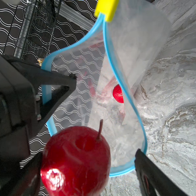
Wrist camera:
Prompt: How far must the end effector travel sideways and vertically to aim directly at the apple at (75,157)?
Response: Left 0.009 metres and up 0.016 metres.

